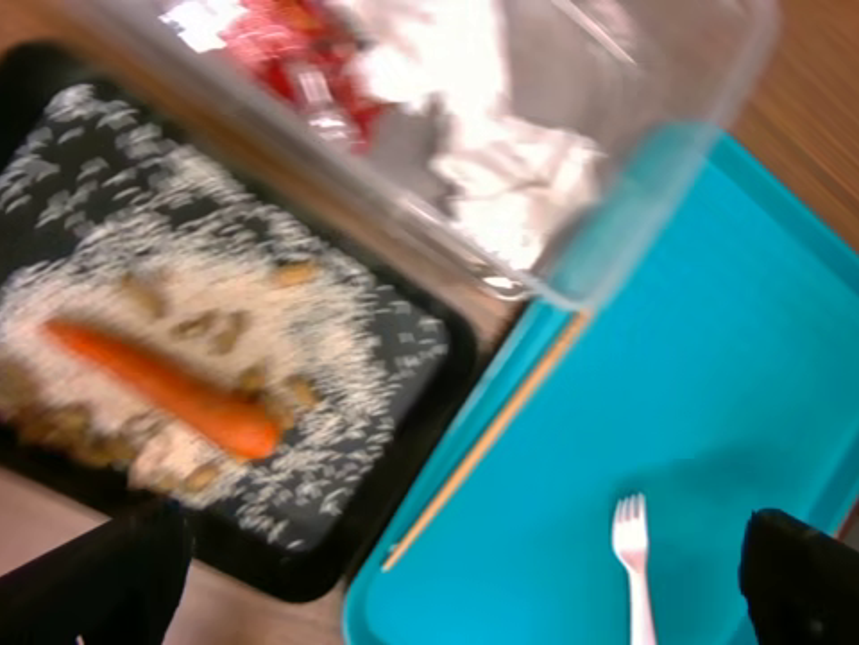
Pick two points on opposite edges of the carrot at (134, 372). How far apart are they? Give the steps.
Actual size ~ 13.2 cm
Opposite edges: (43, 326), (275, 444)
Size in pixels = sqrt((275 - 43)**2 + (444 - 326)**2) = 260 px
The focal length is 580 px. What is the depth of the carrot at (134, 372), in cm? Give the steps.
Depth = focal length * actual size / size in pixels = 580 * 13.2 / 260 = 29.4 cm
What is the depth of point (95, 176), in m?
0.302
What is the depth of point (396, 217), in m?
0.344
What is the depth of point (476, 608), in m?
0.386
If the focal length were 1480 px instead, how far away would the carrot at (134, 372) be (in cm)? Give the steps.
Depth = focal length * actual size / size in pixels = 1480 * 13.2 / 260 = 75.1 cm
